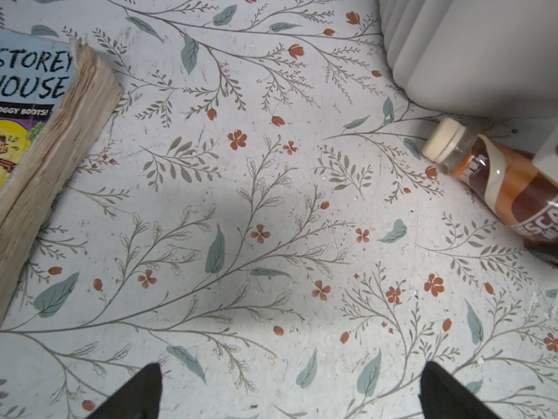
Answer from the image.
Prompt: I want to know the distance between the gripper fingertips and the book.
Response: About 24.8 centimetres.

